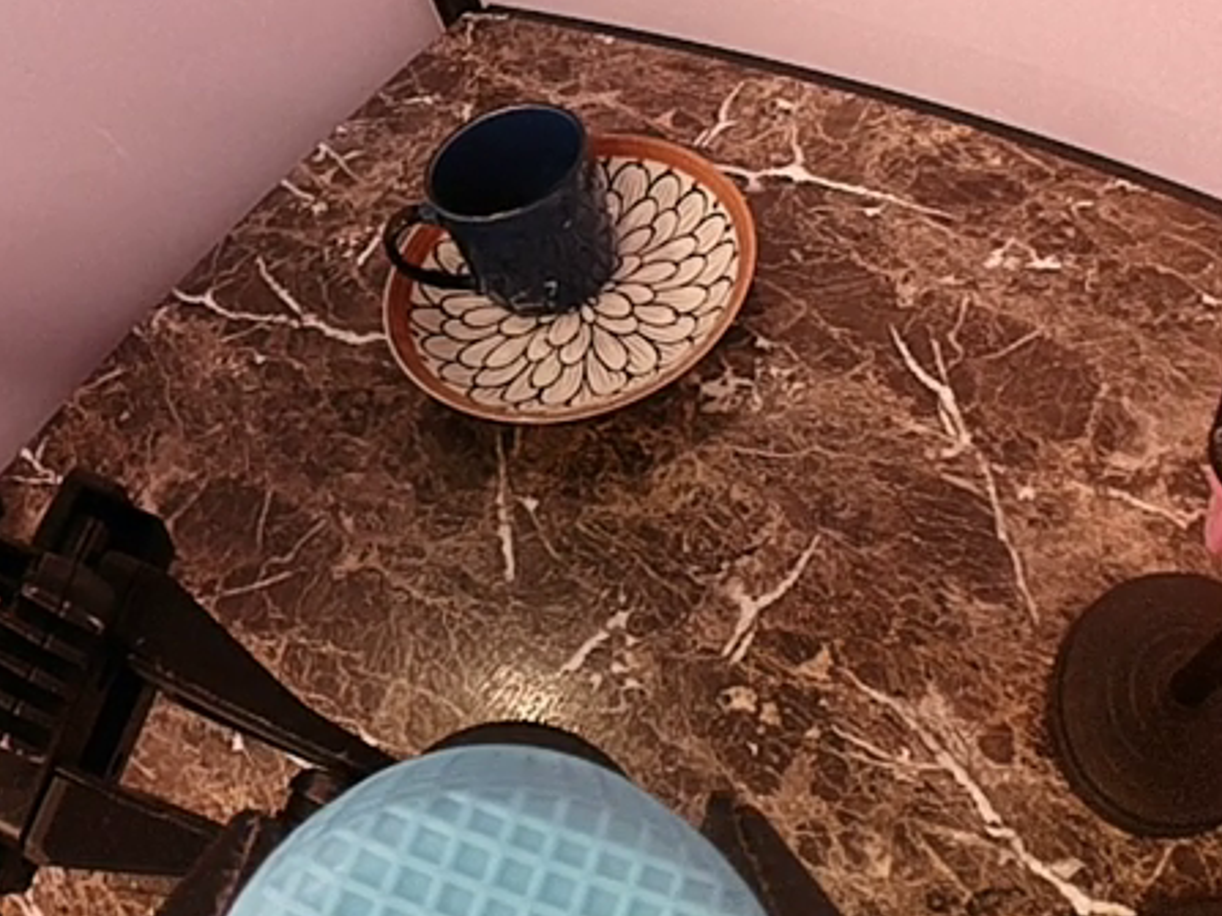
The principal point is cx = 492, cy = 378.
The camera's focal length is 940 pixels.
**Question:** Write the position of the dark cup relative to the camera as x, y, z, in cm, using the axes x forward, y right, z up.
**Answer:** (47.3, 3.5, 6.7)

